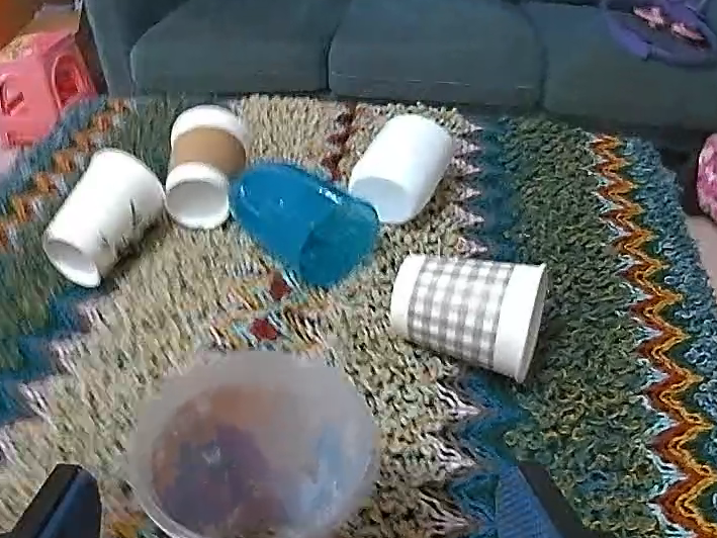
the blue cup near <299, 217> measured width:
6 centimetres
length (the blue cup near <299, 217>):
11 centimetres
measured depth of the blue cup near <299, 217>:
41 centimetres
